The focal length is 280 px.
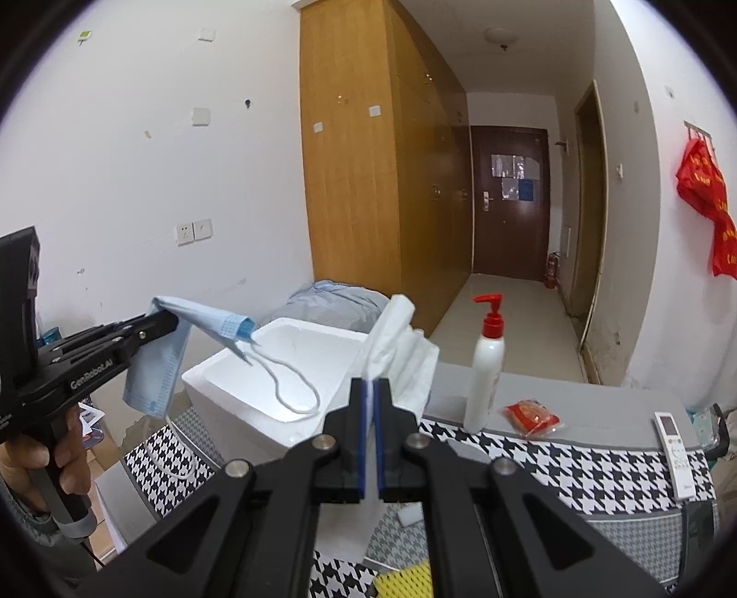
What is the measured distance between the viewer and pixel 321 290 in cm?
166.1

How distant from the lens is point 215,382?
0.914 feet

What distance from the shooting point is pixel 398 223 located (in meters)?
1.371

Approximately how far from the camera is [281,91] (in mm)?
1176

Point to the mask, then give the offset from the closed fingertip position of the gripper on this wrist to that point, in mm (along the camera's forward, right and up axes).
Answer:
[157,373], offset (41, -165, -10)

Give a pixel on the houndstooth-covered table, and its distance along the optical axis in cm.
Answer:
(576, 465), 26.5 cm

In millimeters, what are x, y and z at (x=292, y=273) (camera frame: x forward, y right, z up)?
(1588, -444, 228)

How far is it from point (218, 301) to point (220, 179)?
56.7cm

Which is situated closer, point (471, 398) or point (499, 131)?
point (471, 398)

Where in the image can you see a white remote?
(675, 446)

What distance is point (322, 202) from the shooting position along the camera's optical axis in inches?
60.29

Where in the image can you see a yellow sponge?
(406, 582)

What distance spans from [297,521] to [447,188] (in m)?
2.471

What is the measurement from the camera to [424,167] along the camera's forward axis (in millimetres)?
1596

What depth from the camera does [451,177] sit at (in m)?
2.255

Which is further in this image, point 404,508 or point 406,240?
point 406,240

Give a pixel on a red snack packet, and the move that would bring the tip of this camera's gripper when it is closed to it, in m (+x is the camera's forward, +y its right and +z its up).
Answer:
[532, 414], offset (0.217, 0.240, -0.113)

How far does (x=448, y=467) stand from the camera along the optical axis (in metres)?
0.063

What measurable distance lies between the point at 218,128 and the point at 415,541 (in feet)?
4.924

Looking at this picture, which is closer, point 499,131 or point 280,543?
point 280,543

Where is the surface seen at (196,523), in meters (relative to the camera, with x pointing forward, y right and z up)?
(0.043, -0.040, -0.049)

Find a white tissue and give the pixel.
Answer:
(401,341)

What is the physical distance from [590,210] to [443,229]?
4.774 ft
